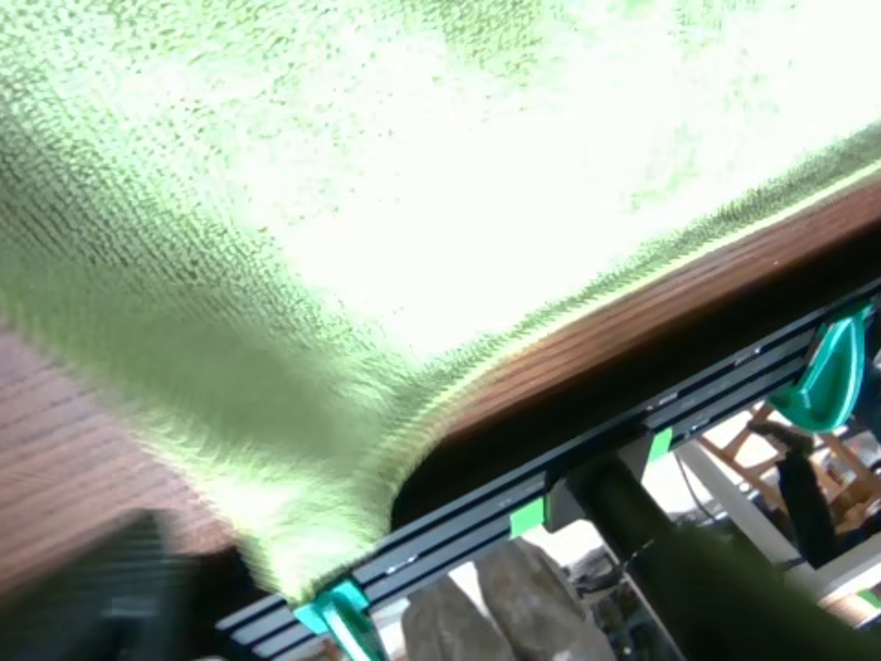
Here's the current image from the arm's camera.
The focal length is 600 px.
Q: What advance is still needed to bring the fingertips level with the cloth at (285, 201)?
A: 0.051 meters
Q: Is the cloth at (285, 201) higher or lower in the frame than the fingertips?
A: higher
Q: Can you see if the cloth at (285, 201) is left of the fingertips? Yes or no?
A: yes
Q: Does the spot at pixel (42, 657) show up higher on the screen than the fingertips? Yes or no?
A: no
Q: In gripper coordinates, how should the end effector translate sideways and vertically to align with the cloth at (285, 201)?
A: 0.025 meters to the left / 0.042 meters up
